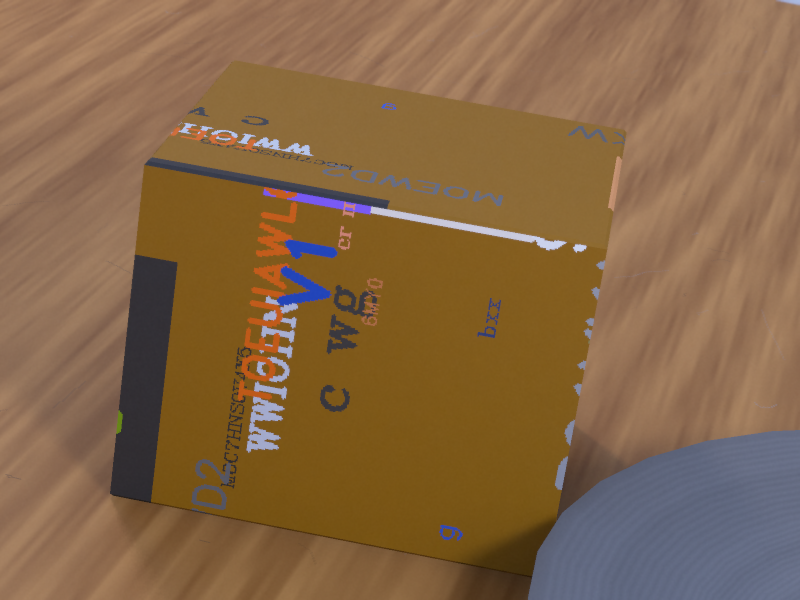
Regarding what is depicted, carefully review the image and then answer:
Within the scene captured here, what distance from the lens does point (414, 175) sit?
51.4 centimetres

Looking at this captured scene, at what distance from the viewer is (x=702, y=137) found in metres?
0.881

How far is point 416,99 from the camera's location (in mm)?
572

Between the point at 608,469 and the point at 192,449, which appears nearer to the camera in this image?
the point at 192,449

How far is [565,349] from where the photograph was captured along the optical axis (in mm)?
497

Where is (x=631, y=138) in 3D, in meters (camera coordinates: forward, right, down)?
(0.865, 0.091, -0.064)

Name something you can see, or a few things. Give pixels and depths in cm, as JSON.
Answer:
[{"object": "box", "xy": [364, 314], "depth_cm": 50.1}]

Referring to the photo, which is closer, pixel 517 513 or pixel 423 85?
pixel 517 513

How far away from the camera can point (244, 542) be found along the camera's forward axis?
51.6 cm

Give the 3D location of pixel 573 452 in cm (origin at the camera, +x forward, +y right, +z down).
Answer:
(58.8, 4.6, 4.1)

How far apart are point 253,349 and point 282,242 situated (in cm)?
2.8

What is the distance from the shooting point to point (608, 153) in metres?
0.552

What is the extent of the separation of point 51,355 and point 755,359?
0.215 metres

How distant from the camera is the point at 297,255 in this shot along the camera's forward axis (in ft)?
1.636

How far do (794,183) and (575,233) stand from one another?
0.367 m

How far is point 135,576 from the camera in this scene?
0.494 meters

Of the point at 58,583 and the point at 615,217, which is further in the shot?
the point at 615,217

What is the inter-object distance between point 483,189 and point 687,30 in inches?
21.82
